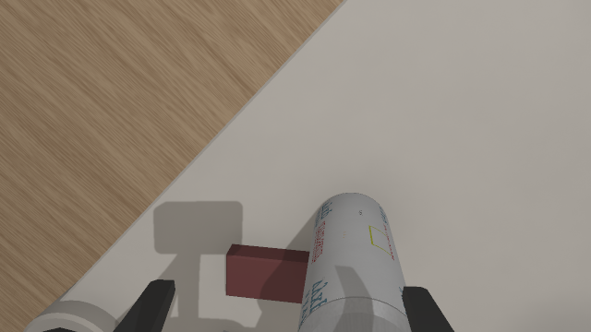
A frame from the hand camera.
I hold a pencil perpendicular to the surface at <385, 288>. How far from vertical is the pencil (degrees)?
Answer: 90
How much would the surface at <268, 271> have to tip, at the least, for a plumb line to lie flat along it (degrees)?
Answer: 90
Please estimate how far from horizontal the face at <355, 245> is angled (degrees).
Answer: 90
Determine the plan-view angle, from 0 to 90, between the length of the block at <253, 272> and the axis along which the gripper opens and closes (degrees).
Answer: 1
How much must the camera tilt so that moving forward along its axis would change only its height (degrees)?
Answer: 17
